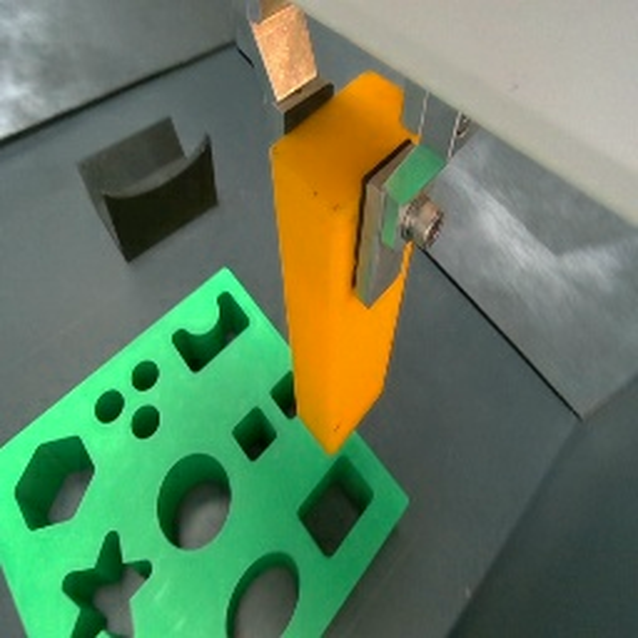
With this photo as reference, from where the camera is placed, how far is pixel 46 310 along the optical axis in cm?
40.0

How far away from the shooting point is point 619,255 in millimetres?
381

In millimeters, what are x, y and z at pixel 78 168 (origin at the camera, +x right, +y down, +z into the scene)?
(-268, -132, 444)

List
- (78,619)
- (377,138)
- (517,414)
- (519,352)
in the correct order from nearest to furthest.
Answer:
(377,138)
(78,619)
(517,414)
(519,352)

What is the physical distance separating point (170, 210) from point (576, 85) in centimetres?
43.4

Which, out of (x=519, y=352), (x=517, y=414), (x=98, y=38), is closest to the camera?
(x=517, y=414)

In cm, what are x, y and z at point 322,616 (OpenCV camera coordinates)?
(0.7, 14.8, 25.8)

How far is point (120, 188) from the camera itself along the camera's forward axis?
0.470m

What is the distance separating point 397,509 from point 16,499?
27.5cm

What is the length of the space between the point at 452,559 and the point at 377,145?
0.967 feet

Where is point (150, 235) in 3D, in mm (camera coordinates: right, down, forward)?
(-181, -73, 437)

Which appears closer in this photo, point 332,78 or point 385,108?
point 385,108

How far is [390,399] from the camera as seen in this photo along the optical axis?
1.267 feet

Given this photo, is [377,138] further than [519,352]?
No

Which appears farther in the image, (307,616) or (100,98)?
(100,98)

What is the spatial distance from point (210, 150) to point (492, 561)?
0.411 m

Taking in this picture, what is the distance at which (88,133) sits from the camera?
52.2 centimetres

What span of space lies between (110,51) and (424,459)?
1.902 ft

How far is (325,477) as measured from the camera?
0.304 meters

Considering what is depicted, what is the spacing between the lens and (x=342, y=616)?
0.302 m

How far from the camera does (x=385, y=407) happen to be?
0.383m

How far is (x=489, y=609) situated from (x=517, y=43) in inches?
12.44

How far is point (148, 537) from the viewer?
27.0 cm
